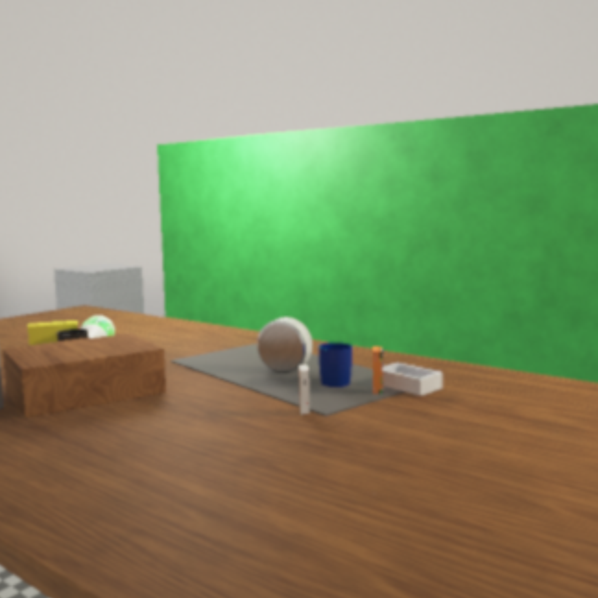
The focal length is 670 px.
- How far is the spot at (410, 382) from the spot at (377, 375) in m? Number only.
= 0.049
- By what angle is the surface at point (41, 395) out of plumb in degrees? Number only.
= 0
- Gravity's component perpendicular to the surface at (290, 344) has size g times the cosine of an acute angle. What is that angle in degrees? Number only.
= 89
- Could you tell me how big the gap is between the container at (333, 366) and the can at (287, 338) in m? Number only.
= 0.038
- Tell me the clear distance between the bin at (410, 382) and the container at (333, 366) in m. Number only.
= 0.036
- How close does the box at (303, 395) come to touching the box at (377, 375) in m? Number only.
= 0.108
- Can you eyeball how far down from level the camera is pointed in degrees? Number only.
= 9
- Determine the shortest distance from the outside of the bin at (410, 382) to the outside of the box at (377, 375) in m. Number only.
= 0.015
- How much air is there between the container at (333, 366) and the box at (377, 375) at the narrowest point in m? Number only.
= 0.036
